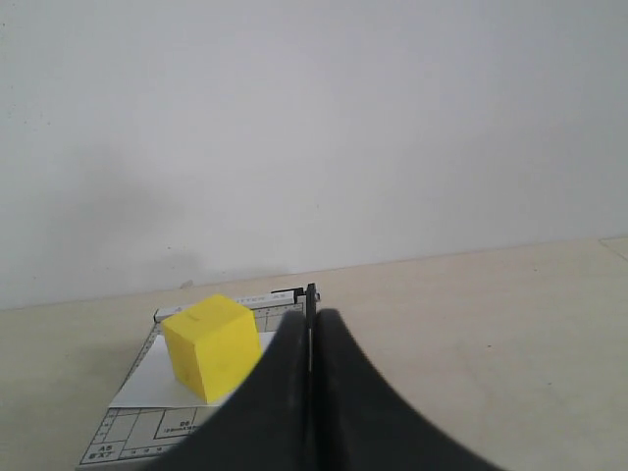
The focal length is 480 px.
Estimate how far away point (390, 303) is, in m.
0.607
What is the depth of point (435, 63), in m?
0.616
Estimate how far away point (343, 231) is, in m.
0.705
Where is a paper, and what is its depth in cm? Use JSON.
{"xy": [153, 387], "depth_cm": 45.1}
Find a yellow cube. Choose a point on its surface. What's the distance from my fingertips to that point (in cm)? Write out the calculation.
Where the fingertips would meet: pixel (310, 342), depth ≈ 12.0 cm
Yellow cube: pixel (212, 339), depth ≈ 41.0 cm
Ahead = object depth - fingertip depth = 41.0 - 12.0 = 29.0 cm
Right of the fingertips ≈ -8.4 cm
Down from the fingertips ≈ 7.4 cm
Distance = sqrt(ahead^2 + right^2 + down^2) = sqrt(29.0^2 + (-8.4)^2 + 7.4^2) = 31.1 cm
